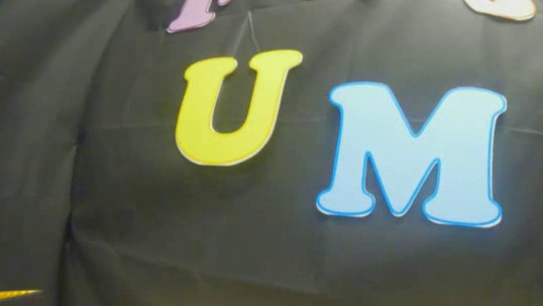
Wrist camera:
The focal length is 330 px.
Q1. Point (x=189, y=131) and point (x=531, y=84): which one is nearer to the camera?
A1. Point (x=531, y=84).

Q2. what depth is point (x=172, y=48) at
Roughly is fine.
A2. Approx. 89 cm.

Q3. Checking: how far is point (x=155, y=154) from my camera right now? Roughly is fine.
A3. Approx. 81 cm.

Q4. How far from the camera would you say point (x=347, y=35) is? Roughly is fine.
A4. Approx. 70 cm.

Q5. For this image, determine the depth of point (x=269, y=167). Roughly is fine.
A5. Approx. 69 cm.

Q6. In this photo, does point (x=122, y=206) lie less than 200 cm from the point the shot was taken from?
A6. Yes.

